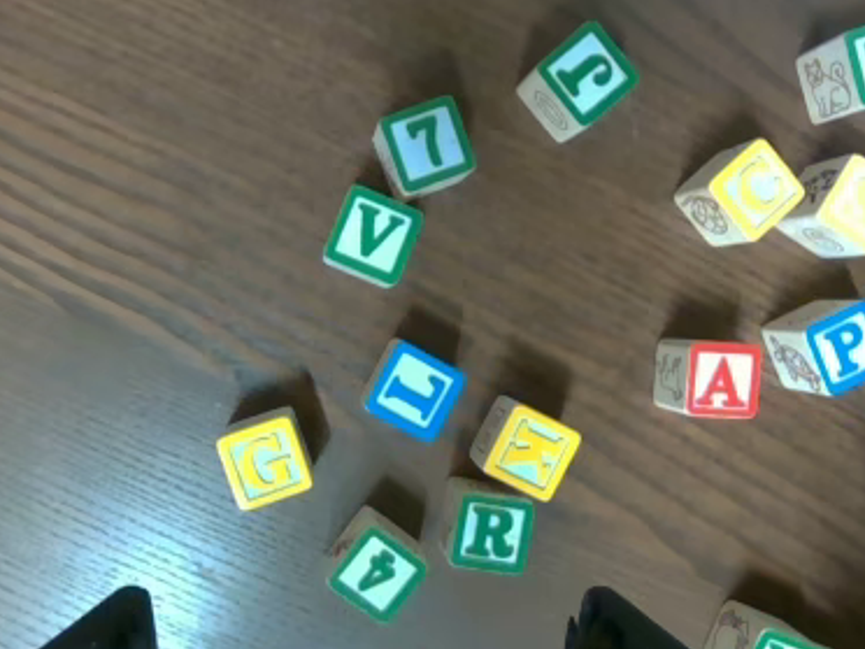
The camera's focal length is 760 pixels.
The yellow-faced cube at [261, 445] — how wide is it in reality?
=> 3.1 centimeters, roughly.
